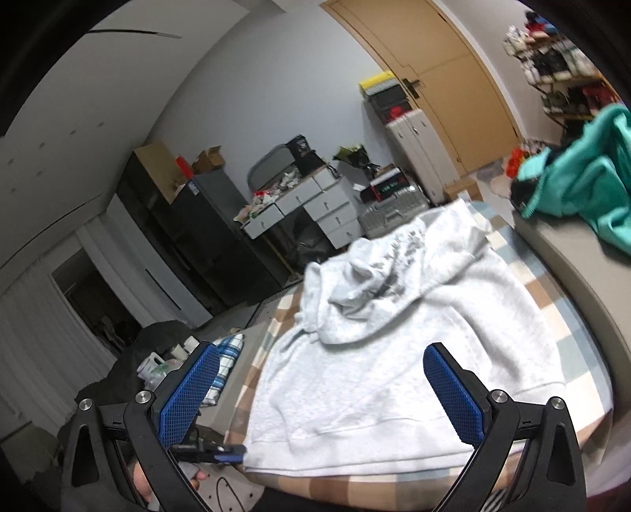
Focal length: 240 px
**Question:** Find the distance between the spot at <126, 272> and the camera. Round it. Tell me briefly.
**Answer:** About 2.5 m.

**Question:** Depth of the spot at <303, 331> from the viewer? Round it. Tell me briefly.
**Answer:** Maybe 0.5 m.

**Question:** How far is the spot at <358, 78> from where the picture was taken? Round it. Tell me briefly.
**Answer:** 1.5 m.

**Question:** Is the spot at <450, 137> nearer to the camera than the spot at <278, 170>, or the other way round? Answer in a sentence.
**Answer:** It's the spot at <450, 137>.

